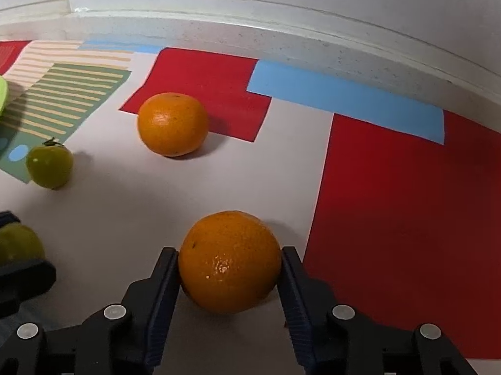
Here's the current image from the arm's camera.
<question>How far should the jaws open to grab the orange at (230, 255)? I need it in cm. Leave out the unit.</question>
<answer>3.7</answer>
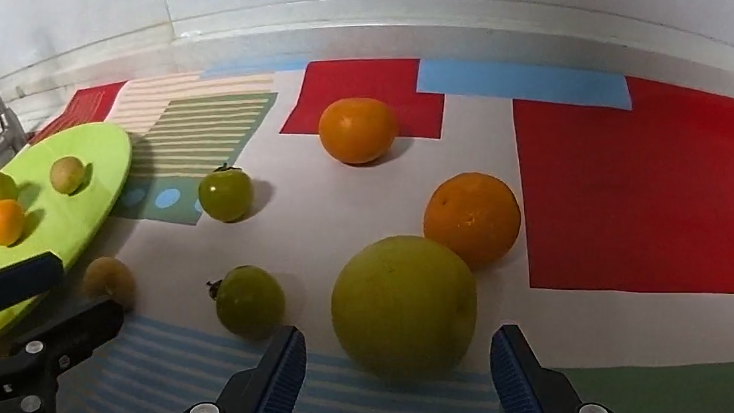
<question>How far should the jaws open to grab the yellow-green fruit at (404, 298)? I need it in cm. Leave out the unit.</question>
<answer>4.6</answer>
